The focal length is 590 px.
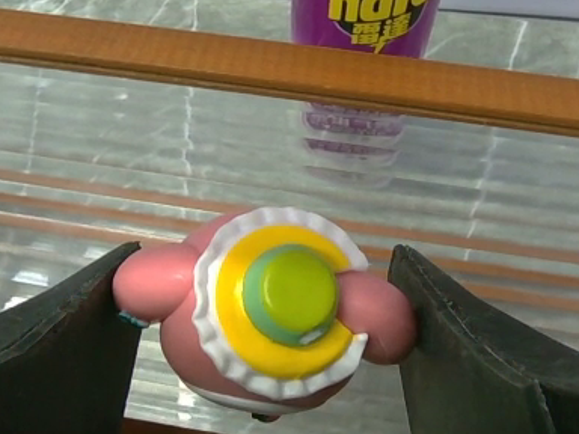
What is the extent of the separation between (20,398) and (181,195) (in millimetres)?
271

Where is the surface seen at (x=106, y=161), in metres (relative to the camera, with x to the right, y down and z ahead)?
(-0.112, -0.034, 0.359)

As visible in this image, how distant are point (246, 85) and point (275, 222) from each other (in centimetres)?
9.0

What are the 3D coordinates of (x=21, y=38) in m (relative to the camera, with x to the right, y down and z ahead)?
(-0.090, -0.060, 0.196)

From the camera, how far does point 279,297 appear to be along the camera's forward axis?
0.101 metres

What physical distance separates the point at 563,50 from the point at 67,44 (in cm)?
34.7

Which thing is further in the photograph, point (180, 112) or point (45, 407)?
point (180, 112)

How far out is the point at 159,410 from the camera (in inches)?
11.56

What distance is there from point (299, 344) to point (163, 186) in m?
0.266

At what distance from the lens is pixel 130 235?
0.338 m

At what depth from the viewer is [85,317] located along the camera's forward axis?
107mm

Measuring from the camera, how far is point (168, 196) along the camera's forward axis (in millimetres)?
350

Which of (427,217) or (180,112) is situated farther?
(180,112)

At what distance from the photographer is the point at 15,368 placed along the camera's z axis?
0.265 ft

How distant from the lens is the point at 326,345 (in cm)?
10.4

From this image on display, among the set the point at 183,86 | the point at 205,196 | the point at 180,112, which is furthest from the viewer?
the point at 180,112

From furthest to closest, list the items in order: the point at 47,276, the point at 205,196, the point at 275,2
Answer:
the point at 275,2
the point at 205,196
the point at 47,276

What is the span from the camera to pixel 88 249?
1.093ft

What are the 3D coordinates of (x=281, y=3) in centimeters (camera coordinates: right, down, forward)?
(-0.6, -15.8, 43.2)

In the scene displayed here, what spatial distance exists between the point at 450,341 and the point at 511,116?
0.111 metres

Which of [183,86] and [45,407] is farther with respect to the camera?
[183,86]

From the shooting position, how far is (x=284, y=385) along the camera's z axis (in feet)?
0.339

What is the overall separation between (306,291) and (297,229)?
0.58 inches
